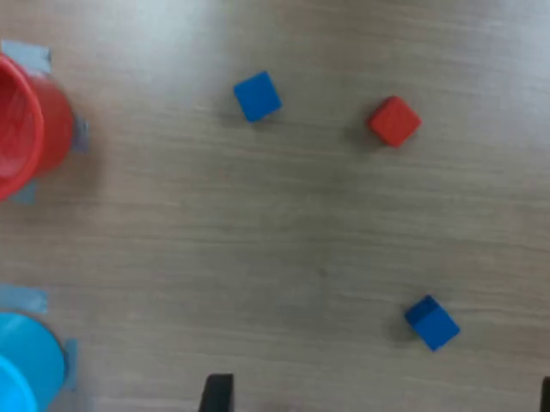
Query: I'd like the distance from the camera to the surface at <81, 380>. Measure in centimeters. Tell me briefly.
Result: Looks like 40.5 centimetres.
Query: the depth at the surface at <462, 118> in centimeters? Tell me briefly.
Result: 37.9 centimetres from the camera.
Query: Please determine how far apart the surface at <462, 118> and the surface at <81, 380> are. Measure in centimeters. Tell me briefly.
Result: Estimated: 34.5 centimetres.
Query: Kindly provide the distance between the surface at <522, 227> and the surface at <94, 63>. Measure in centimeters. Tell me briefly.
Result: Close to 33.0 centimetres.
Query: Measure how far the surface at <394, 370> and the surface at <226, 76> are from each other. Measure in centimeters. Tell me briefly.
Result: About 25.7 centimetres.
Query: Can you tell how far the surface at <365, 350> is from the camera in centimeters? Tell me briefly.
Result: 40.8 centimetres, roughly.
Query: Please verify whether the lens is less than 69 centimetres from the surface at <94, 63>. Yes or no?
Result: yes
